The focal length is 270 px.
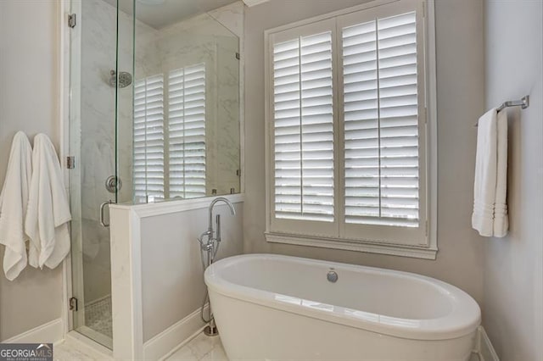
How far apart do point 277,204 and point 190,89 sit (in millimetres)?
1272

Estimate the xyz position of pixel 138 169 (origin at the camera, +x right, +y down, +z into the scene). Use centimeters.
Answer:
(-95, -8, 197)

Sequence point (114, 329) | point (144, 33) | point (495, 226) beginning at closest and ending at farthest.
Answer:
1. point (495, 226)
2. point (114, 329)
3. point (144, 33)

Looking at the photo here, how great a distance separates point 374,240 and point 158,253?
155 cm

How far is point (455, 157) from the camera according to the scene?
1.84m

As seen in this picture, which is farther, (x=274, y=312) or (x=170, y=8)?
(x=170, y=8)

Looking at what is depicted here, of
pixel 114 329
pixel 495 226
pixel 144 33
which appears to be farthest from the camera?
pixel 144 33

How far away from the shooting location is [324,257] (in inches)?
89.3

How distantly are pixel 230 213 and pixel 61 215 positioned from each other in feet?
4.10

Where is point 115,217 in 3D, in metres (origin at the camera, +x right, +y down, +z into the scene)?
(-0.98, 0.23, 1.71)

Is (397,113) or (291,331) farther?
(397,113)

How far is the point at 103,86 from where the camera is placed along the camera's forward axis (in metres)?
2.22

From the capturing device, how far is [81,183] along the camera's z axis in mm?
2143

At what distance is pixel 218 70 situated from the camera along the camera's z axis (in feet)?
8.43

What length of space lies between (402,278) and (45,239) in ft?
7.86

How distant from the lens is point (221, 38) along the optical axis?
2.61 m

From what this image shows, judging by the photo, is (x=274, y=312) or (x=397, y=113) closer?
(x=274, y=312)

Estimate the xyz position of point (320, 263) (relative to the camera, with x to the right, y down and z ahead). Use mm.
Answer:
(367, 622, 2055)

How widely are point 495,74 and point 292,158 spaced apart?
4.63 ft

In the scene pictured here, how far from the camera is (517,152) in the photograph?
1331mm

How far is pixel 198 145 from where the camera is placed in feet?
7.96

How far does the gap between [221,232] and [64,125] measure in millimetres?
1456

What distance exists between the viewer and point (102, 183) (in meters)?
2.18
